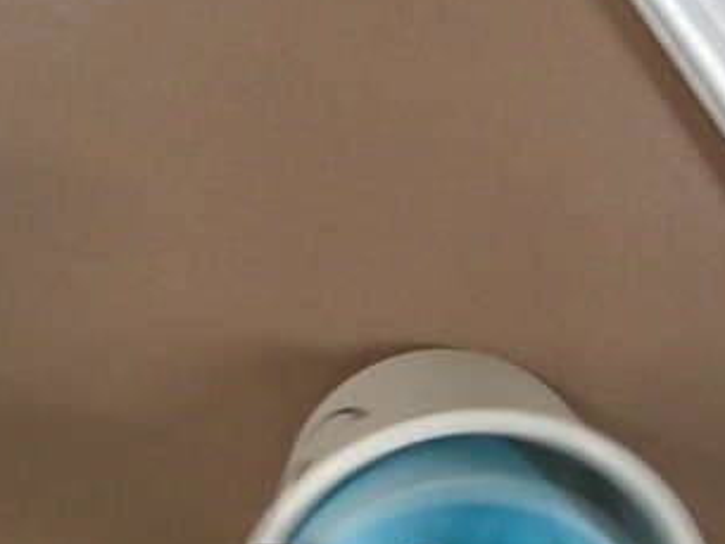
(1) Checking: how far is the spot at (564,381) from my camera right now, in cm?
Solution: ~26.6 cm.
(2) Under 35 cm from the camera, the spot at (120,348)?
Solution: Yes.
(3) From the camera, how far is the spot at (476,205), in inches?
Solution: ~10.3 in.
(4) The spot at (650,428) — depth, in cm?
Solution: ~26.9 cm.
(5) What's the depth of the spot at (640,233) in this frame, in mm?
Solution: ~263 mm.
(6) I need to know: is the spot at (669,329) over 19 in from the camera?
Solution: No.
